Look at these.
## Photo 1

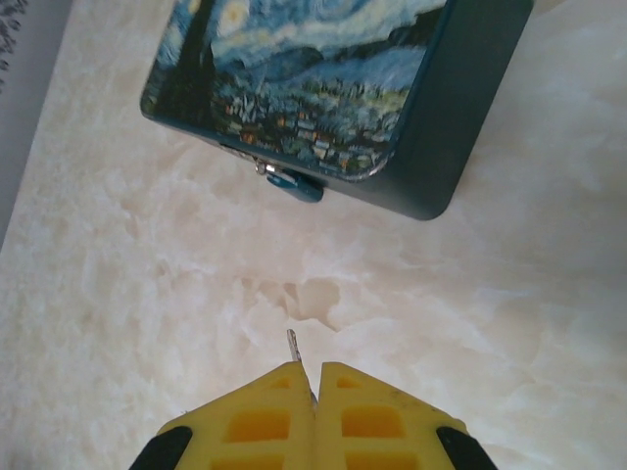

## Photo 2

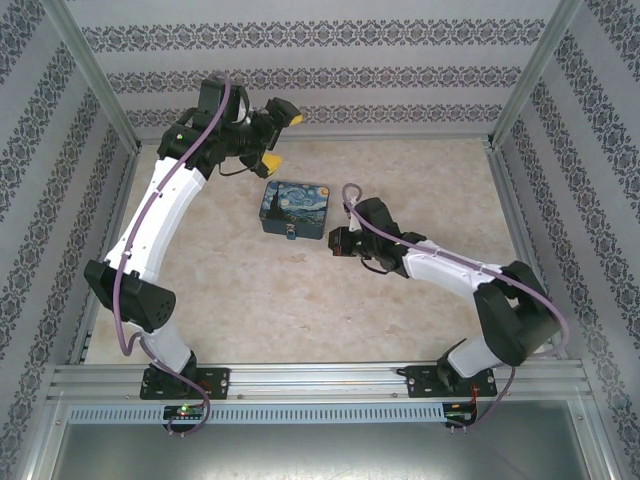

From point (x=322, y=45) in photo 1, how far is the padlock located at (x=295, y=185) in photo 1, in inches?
About 3.1 inches
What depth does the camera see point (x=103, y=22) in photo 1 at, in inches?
About 18.4 inches
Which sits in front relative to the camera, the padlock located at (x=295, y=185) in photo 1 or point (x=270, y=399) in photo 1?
Point (x=270, y=399) in photo 1
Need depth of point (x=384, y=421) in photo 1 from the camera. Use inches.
About 2.8 inches
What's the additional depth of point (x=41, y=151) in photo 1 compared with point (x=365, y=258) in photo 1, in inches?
About 11.7 inches
